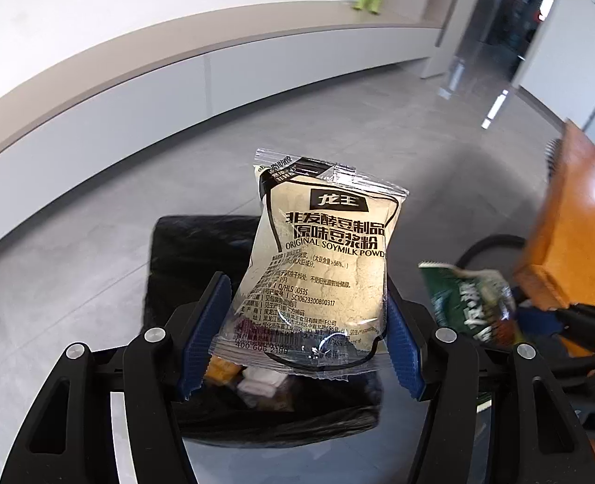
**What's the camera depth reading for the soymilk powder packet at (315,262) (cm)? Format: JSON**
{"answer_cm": 10.5}

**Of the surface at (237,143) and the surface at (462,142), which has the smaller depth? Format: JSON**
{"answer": "surface at (237,143)"}

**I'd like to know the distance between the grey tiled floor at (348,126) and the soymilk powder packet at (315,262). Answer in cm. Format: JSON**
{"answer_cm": 95.9}

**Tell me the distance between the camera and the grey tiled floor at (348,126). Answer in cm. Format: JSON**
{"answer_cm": 95.4}

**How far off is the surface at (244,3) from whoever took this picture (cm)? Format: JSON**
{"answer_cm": 66.4}

